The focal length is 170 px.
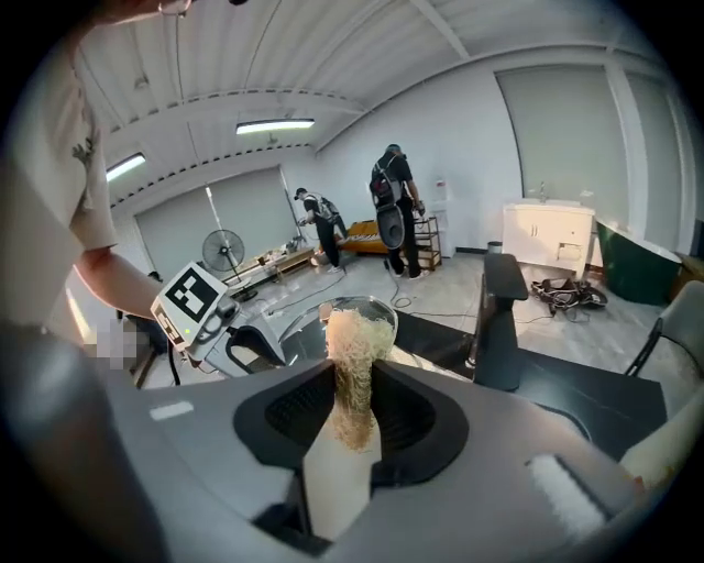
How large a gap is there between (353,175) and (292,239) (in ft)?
6.75

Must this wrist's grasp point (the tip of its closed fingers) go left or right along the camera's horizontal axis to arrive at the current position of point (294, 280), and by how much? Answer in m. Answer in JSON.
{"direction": "left", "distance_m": 1.182}

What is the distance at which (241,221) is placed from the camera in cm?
304.1

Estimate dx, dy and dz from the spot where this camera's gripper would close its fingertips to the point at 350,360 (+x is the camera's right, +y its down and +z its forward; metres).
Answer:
(0.003, -0.003, -0.010)

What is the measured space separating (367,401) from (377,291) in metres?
1.93

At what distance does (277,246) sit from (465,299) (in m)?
3.81

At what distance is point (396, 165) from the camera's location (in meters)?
1.49

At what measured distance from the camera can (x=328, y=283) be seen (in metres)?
2.57

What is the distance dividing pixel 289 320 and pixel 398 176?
2057mm

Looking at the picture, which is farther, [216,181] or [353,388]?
[216,181]

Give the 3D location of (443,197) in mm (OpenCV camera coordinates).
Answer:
(1223, -1158, 2039)

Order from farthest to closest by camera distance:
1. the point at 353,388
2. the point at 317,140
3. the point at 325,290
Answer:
1. the point at 317,140
2. the point at 325,290
3. the point at 353,388

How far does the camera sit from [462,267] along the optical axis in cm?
195.9

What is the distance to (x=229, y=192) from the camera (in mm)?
2749

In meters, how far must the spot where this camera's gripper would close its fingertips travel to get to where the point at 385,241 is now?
1.79

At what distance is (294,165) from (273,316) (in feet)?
11.36

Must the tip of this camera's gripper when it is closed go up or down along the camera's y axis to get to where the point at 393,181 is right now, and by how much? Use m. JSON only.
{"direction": "up", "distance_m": 1.040}

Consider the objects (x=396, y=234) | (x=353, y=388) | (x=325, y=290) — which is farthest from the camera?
(x=325, y=290)

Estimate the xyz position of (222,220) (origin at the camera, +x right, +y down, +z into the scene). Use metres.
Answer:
(-2.786, -1.231, 2.794)

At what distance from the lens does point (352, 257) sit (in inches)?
131.07

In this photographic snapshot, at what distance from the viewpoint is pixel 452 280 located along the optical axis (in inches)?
69.90

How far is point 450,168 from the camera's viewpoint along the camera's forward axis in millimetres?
1881

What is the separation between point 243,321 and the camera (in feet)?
0.69

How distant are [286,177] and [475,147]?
3718mm

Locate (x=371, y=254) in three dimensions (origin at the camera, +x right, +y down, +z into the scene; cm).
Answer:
(28.2, -48.9, 319.6)

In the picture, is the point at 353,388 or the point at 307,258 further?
the point at 307,258

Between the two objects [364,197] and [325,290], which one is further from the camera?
[364,197]
